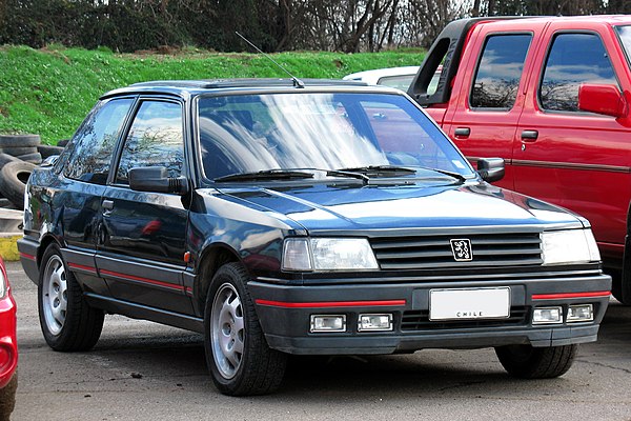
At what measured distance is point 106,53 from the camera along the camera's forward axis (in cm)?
3247

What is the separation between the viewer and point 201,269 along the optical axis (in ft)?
22.0

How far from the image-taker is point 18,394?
263 inches

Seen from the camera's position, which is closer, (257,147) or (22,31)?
(257,147)

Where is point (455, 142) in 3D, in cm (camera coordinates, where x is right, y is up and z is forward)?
(95, 46, 923)

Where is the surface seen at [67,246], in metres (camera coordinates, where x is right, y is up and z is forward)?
(-1.47, -0.22, 8.12)

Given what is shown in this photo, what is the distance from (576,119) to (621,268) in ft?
3.12

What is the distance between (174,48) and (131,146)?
27.4 meters

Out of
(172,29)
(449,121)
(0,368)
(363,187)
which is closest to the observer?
(0,368)

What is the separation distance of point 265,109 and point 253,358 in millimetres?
1656

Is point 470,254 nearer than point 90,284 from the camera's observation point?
Yes

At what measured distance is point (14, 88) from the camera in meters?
27.9

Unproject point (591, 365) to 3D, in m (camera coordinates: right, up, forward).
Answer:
(1.50, -0.84, 7.41)

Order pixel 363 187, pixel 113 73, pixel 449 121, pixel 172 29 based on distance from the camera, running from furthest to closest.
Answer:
1. pixel 172 29
2. pixel 113 73
3. pixel 449 121
4. pixel 363 187

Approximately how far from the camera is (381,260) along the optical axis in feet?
19.9

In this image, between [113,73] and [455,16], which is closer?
[113,73]

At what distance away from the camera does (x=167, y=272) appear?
698 centimetres

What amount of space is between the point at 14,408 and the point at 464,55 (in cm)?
458

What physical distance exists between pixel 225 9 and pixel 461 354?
31403 mm

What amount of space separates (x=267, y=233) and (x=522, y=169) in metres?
2.99

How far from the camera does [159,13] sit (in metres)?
36.2

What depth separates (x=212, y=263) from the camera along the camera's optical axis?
22.0ft

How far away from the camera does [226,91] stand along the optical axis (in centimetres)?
741
